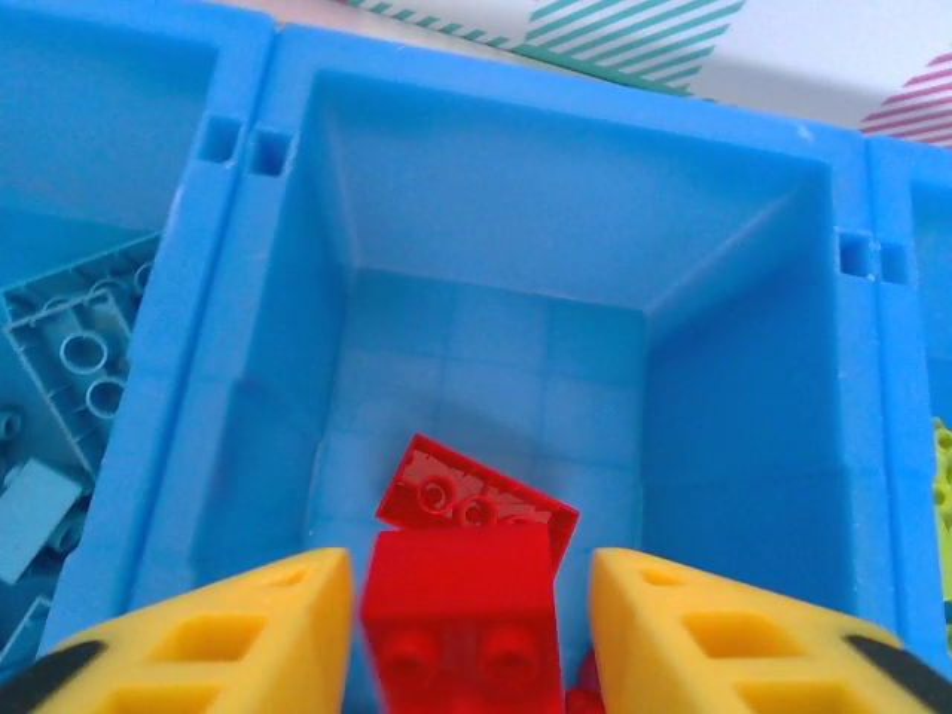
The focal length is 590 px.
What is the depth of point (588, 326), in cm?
24.5
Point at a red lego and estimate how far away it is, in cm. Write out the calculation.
Pixel: (457, 606)
Edge pixels: (364, 627), (554, 618)
Apparent span = sqrt((554 - 364)**2 + (627 - 618)**2) = 190 px
True span ~ 3.1 cm
Distance = focal length * true span / apparent span = 590 * 3.1 / 190 = 9.6 cm
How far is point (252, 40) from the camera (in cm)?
13.5
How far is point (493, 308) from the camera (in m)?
0.242
